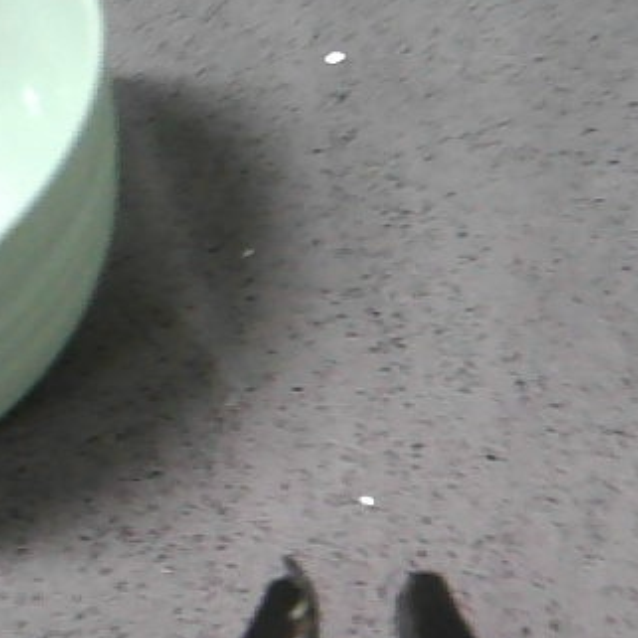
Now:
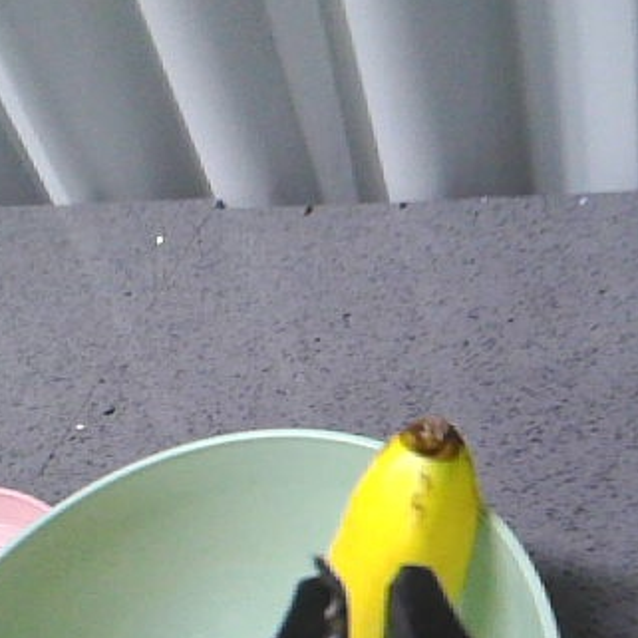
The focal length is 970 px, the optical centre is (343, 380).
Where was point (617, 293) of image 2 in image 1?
out of view
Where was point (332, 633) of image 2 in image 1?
on the gripper
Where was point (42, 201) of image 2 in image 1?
out of view
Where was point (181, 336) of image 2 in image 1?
out of view
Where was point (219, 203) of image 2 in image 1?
out of view
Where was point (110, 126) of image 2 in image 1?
out of view
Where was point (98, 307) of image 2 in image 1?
out of view
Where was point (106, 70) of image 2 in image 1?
out of view
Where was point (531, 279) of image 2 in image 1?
out of view
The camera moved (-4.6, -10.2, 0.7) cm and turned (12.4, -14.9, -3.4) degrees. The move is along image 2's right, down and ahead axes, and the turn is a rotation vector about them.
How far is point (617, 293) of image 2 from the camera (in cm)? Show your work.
In image 1: out of view, so can't triangulate
Depth by eye ≈ 50.0 cm
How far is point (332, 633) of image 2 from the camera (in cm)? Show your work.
In image 1: it moves with the camera, so can't triangulate
Depth by eye ≈ 9.8 cm
